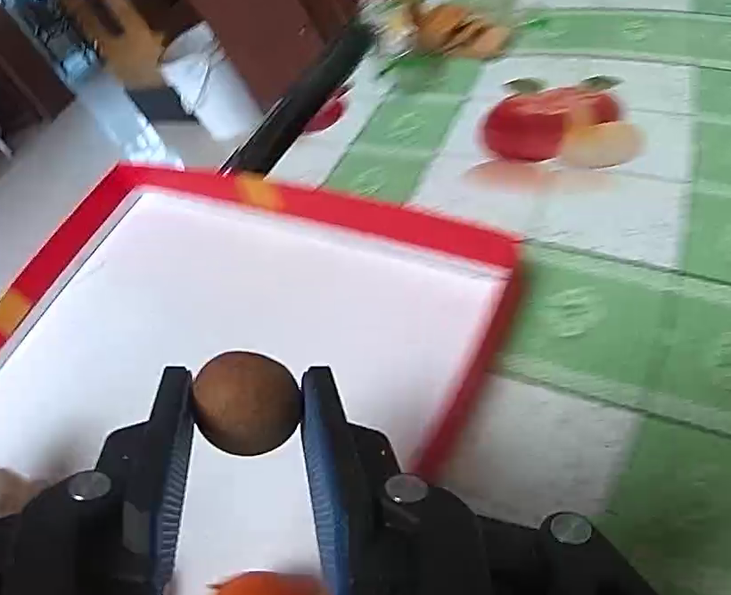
Operator: Estimate how far from the lens the point at x=129, y=298 is.
Robot: 28.0 centimetres
Operator: Judge whether the round brown fruit at pixel x=247, y=414 lies more than 20 centimetres away from the camera.
Robot: No
Operator: What is the depth value of the fruit-print green tablecloth at pixel x=651, y=320?
Robot: 18.6 centimetres
